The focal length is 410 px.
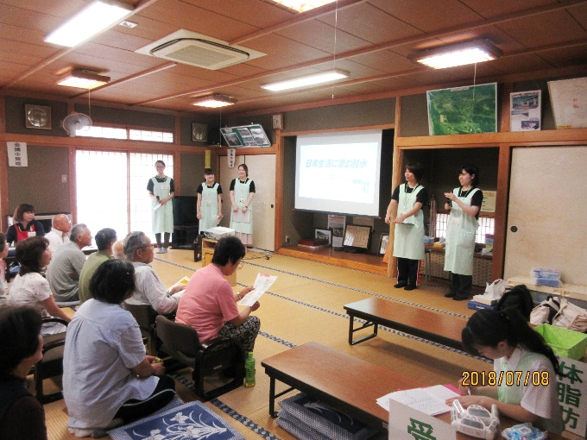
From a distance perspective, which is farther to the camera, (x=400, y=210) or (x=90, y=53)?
(x=400, y=210)

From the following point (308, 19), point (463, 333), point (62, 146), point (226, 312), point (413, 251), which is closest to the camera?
point (463, 333)

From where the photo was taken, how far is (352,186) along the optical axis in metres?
6.32

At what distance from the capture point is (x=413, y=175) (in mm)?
4949

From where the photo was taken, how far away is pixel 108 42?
12.0ft

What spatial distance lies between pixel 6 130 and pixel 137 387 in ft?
18.6

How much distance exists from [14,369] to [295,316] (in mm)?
2987

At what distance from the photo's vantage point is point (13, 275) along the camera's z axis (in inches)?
194

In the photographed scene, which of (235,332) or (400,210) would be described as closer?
(235,332)

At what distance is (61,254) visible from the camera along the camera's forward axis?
3193 millimetres

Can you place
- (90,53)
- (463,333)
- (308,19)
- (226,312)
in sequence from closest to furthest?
(463,333) < (226,312) < (308,19) < (90,53)

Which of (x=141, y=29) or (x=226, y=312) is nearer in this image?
(x=226, y=312)

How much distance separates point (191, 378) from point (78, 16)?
2.77m

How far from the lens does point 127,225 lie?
746cm

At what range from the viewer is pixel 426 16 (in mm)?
2893

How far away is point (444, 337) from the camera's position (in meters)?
2.76

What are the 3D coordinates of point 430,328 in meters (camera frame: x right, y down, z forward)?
(0.98, 0.77, 2.94)

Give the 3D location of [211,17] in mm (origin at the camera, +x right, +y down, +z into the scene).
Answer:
(-598, -1469, 2982)

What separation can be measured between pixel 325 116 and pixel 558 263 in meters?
3.74

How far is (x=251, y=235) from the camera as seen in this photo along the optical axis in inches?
293

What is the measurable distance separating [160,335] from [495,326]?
190 centimetres

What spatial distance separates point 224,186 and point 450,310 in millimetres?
5366

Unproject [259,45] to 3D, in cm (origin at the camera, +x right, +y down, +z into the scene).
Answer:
(-30, -153, 361)
